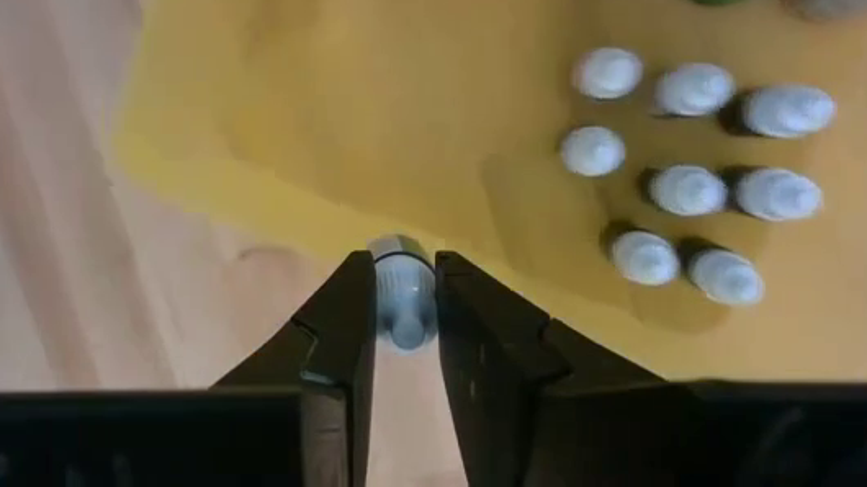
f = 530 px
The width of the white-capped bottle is 0.02 m.
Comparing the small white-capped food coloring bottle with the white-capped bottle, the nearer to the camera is the small white-capped food coloring bottle.
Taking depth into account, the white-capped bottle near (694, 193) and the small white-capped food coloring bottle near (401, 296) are 0.13 m apart.
